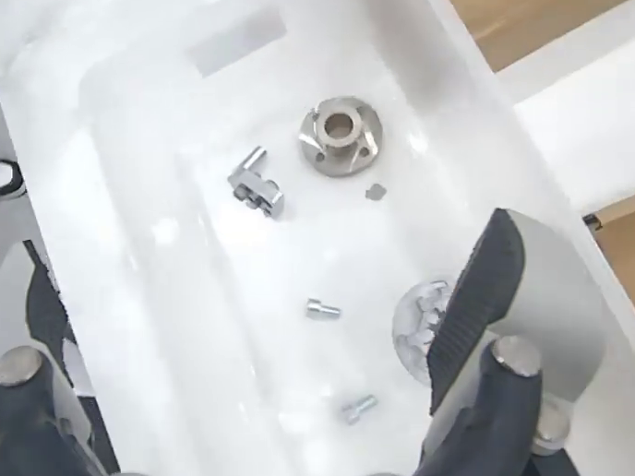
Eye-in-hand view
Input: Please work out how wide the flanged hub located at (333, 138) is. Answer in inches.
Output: 2.2
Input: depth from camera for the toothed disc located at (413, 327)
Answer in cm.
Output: 28.4
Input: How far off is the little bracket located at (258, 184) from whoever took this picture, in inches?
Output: 12.2
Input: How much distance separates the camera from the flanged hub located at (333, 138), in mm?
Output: 301
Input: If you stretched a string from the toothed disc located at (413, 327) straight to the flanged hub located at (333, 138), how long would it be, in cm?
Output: 13.3
